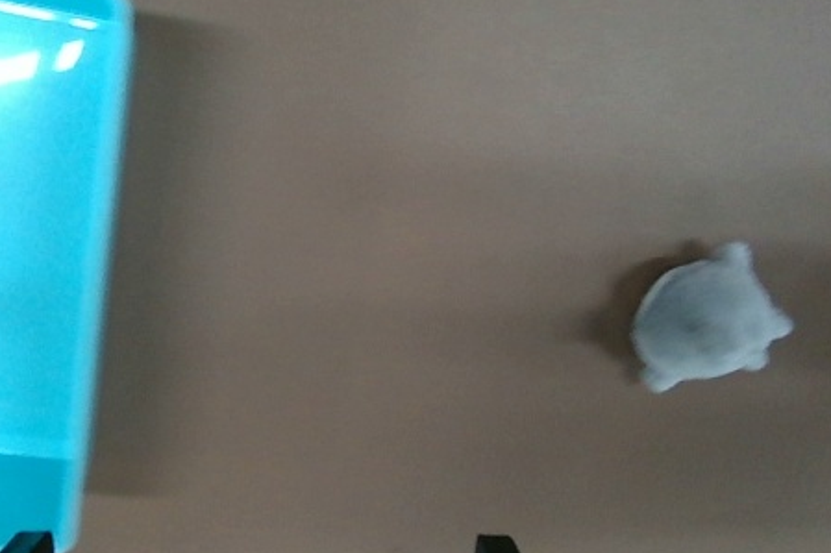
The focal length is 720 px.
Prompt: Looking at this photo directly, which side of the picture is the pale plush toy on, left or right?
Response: Right

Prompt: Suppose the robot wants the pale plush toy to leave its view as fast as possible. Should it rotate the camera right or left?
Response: Left

